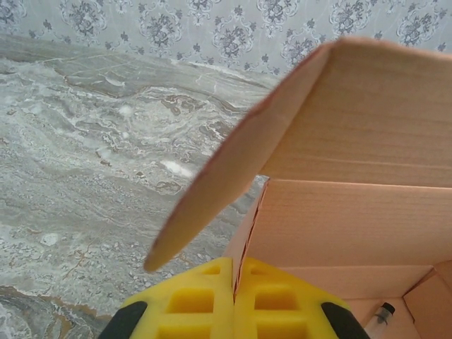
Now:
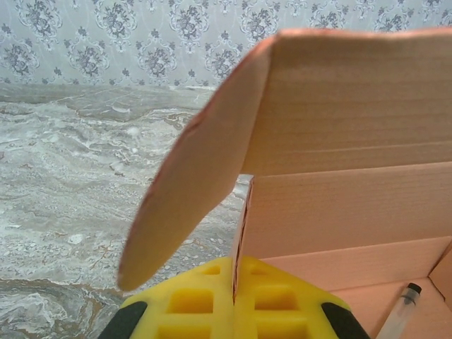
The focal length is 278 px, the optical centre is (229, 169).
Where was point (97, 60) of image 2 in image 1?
[93, 18]
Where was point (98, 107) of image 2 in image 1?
[90, 76]
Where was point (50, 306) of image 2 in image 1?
[13, 322]
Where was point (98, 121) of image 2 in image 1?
[88, 93]
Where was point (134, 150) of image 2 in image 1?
[125, 135]
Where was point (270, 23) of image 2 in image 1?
[289, 4]
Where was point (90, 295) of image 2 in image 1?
[59, 311]
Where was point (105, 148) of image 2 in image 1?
[93, 129]
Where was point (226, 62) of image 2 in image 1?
[235, 41]
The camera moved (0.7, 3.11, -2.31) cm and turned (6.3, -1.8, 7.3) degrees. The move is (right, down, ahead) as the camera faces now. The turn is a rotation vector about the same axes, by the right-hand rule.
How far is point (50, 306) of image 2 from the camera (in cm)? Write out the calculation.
Match in image 1: (13, 322)
Lens distortion: small
Corrected for the turn = (13, 322) rotated by (-6.3, 1.8, -7.3) degrees = (35, 388)
Disparity in y = 388 - 306 = 82 px
Pixels from centre = 388 - 169 = 219 px
Depth = (focal length * move down - pixels from centre * move ahead) / disparity = (278 * 3.11 - 219 * (-2.31)) / 82 = (864.58 - (-505.89)) / 82 = 1370.47 / 82 = 16.7 cm
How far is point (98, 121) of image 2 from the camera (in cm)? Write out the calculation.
Match in image 1: (88, 93)
Lens distortion: small
Corrected for the turn = (88, 93) rotated by (-6.3, 1.8, -7.3) degrees = (95, 143)
Disparity in y = 143 - 121 = 22 px
Pixels from centre = 143 - 169 = -26 px
Depth = (focal length * move down - pixels from centre * move ahead) / disparity = (278 * 3.11 - (-26) * (-2.31)) / 22 = (864.58 - 60.06) / 22 = 804.52 / 22 = 36.6 cm
